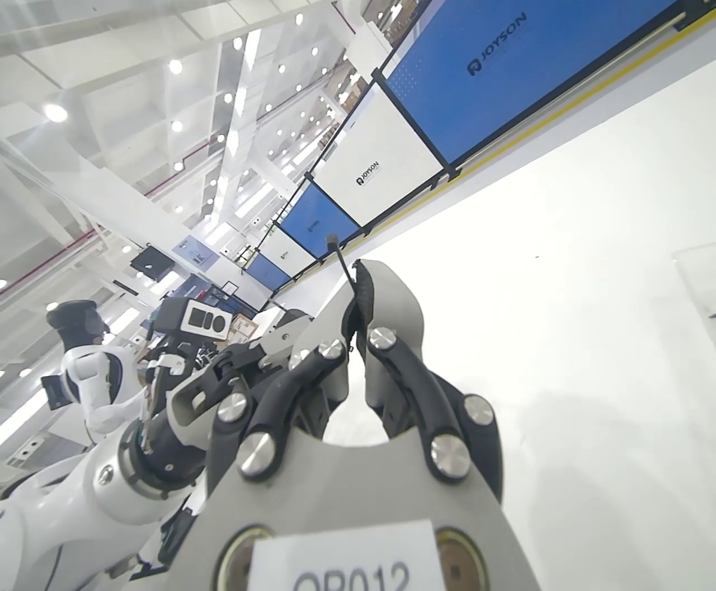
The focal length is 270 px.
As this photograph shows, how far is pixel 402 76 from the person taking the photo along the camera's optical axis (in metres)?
1.906

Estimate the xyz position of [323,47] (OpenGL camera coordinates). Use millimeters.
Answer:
(-881, 5171, -5523)

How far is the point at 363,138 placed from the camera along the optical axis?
2.360 meters

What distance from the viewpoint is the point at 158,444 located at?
6.81 inches

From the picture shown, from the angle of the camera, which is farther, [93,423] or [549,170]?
[93,423]

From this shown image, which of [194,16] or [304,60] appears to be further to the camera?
[304,60]

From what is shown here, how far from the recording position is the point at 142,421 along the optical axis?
0.600ft

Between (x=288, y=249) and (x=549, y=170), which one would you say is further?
(x=288, y=249)

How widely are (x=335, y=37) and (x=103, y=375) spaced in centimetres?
708.0

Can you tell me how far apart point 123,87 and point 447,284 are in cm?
554.6

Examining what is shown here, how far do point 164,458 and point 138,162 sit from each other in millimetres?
5997

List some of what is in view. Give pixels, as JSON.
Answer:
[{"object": "black strip", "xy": [341, 261]}]

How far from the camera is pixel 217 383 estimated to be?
0.169 metres

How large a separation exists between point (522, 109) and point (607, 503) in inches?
91.93

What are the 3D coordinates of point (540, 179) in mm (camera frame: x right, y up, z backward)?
(242, 139, -345)

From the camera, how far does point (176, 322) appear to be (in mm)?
225

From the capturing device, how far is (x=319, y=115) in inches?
233.21

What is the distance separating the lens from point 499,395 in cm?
20.4
